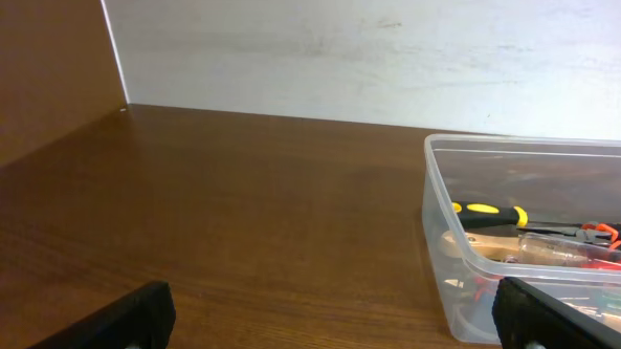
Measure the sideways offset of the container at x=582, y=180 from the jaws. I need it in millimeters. 283 mm to the right.
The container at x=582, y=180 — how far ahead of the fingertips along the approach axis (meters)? Around 0.275 m.
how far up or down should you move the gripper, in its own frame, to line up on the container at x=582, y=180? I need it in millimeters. 102 mm down.
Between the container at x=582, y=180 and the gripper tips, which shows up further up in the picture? The container at x=582, y=180.
